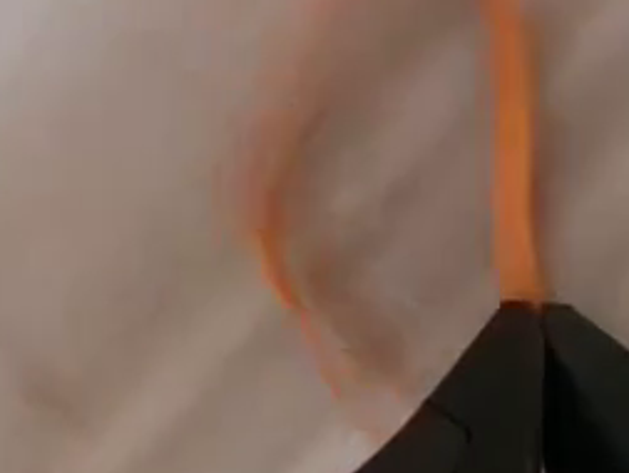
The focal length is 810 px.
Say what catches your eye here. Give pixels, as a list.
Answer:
- orange rubber band (389, 125)

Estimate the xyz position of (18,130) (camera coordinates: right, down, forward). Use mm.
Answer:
(-42, -16, 126)

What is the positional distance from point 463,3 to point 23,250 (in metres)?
0.07

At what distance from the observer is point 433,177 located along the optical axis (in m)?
0.11

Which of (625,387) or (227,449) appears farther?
(227,449)

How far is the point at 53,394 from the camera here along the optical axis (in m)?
0.13

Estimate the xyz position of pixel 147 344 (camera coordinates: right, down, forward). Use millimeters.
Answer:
(-24, 16, 125)

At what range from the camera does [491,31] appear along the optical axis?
0.10 m

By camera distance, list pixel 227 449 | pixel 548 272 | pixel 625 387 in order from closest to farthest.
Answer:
pixel 625 387 < pixel 548 272 < pixel 227 449

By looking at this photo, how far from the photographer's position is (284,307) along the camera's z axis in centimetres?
11.7

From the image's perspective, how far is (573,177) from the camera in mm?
101

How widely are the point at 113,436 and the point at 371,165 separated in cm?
5.8

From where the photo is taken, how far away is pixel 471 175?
4.13 inches

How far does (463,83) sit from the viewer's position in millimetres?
103

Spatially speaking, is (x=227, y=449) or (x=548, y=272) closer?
(x=548, y=272)

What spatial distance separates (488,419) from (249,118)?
0.193 ft

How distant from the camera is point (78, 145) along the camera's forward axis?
12.3 centimetres
